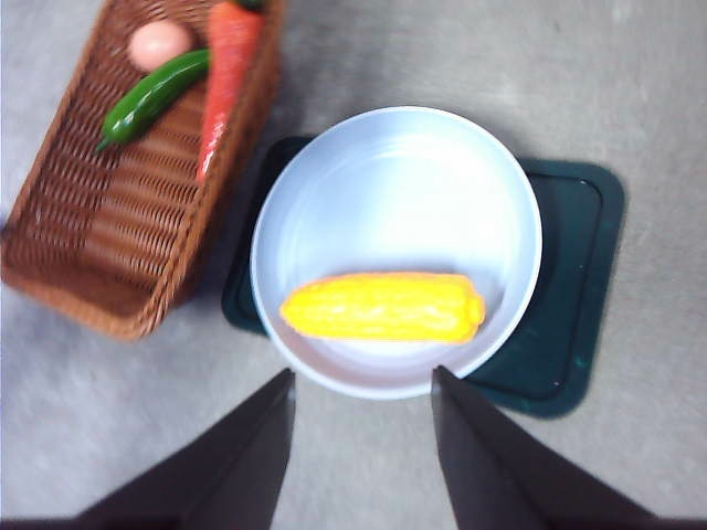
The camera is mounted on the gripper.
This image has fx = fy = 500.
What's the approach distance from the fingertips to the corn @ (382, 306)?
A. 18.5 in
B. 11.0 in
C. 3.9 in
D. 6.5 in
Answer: D
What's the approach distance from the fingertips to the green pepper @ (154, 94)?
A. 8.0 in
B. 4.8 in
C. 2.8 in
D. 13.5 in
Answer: D
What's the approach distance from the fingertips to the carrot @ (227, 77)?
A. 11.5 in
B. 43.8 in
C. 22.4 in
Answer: A
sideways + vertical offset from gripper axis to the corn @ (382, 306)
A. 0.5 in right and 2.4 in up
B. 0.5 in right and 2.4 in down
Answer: B
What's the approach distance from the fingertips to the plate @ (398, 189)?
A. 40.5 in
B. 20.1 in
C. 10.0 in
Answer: C
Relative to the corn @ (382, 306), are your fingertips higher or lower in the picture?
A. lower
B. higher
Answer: A
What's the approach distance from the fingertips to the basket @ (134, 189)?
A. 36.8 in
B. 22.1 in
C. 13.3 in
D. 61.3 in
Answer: C
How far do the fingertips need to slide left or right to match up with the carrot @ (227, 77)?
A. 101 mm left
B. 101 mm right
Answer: A
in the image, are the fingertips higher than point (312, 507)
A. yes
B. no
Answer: A
